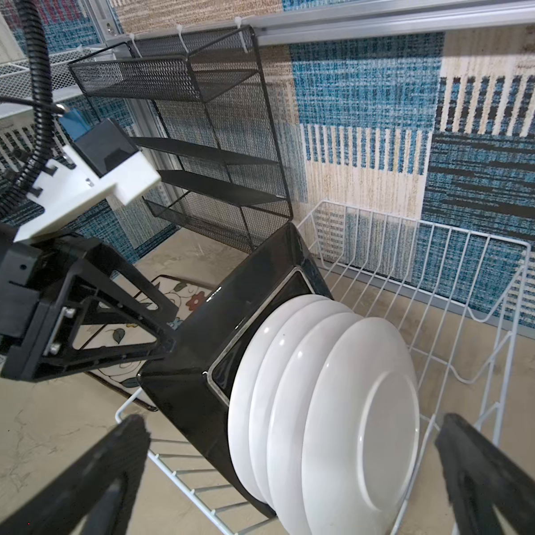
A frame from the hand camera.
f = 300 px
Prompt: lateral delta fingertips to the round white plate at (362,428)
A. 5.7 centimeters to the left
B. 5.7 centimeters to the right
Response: B

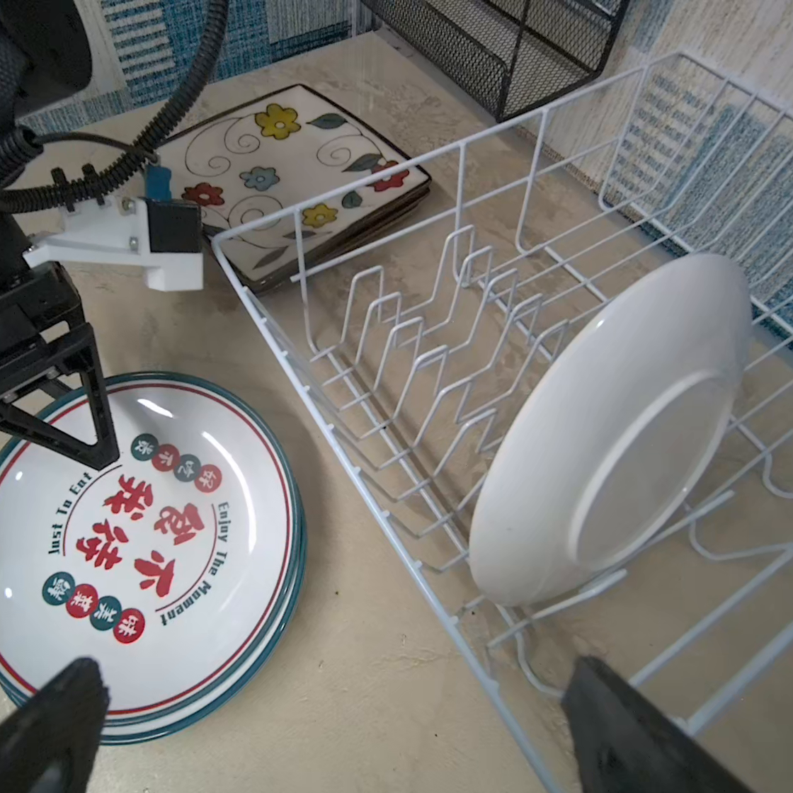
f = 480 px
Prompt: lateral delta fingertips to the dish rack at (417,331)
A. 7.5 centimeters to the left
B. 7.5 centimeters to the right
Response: B

